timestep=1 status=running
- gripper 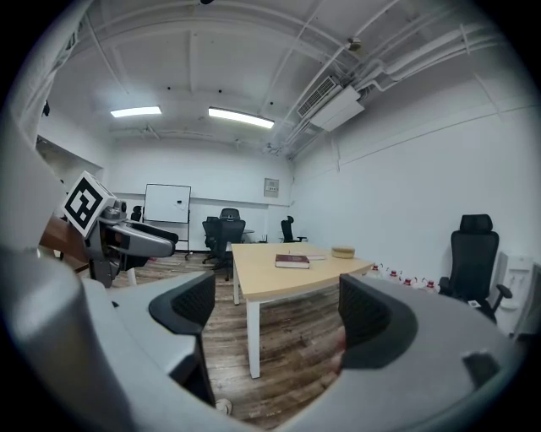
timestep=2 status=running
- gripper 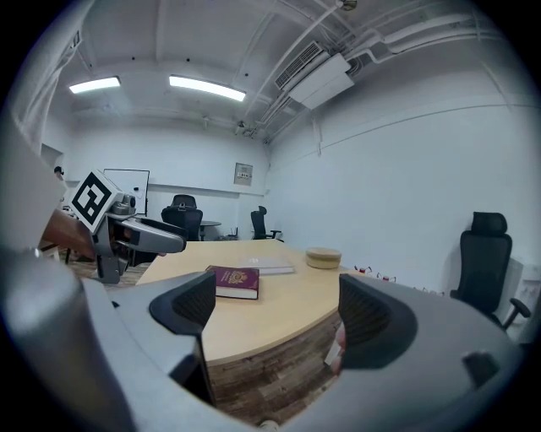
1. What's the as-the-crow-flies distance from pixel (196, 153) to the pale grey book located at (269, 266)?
Somewhere around 10.1 ft.
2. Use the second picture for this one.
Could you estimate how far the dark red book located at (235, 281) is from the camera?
It's 1.3 ft away.
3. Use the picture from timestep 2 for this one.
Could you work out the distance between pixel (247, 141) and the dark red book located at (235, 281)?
My estimate is 11.4 ft.
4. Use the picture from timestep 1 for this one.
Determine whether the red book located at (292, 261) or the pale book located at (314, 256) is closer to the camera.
The red book.
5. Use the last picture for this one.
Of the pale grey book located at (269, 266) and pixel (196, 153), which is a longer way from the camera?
pixel (196, 153)
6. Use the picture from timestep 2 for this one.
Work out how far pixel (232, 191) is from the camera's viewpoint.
9.8 ft.
